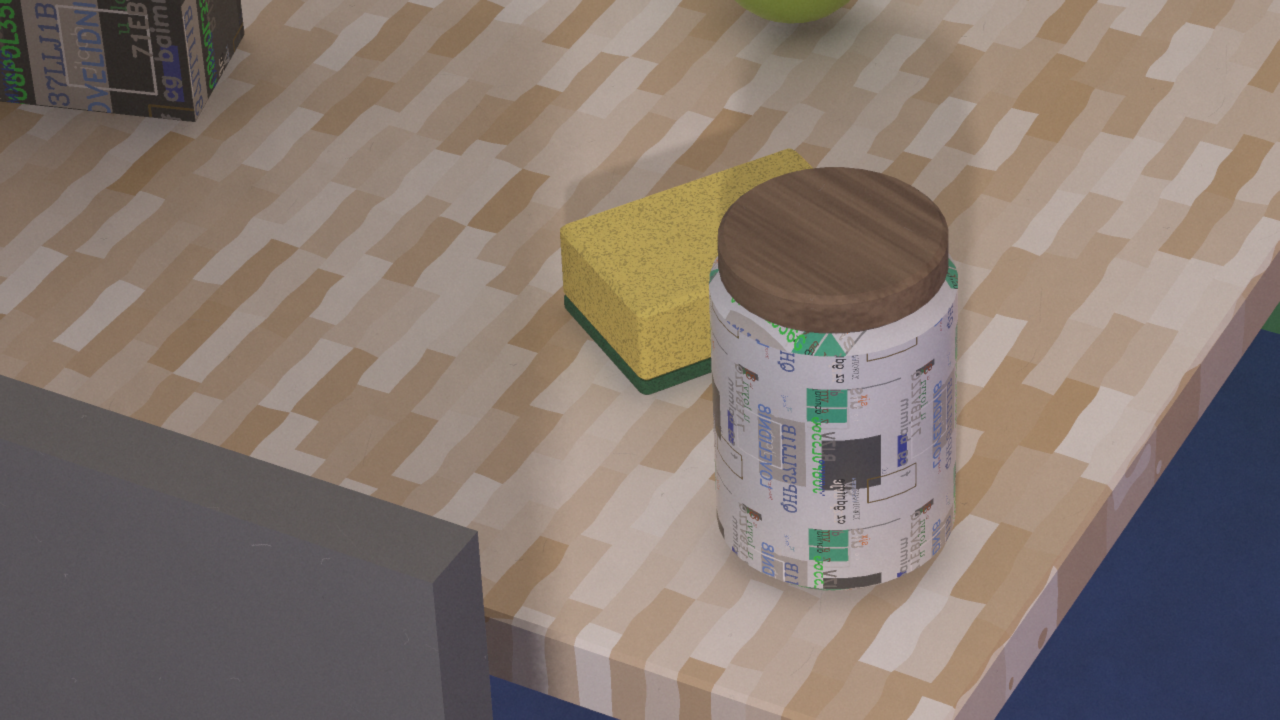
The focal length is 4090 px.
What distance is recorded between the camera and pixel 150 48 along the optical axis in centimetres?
156.2

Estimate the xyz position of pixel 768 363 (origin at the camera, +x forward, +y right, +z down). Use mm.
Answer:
(1291, 41, 1)

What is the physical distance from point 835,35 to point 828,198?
1.008 ft

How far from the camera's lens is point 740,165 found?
1.479 m

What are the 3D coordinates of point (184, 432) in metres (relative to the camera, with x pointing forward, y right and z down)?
(1.427, -0.159, 0.025)

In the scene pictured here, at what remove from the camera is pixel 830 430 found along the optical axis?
1.299 m

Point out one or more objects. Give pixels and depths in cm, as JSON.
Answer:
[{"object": "jar", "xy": [834, 378], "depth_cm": 128.6}]

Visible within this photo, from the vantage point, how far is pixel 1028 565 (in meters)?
1.355

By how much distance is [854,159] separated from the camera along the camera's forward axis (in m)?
1.543

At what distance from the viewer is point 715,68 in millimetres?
1596

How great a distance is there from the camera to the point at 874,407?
129.5 cm

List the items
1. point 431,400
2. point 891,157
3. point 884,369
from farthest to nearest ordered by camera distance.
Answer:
point 891,157
point 431,400
point 884,369

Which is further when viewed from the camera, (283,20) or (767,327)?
(283,20)

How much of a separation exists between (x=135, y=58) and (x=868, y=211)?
0.378 meters

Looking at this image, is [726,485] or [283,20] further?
[283,20]

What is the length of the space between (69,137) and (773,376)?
15.56 inches

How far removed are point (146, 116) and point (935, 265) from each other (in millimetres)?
415

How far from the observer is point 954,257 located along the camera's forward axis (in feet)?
4.894
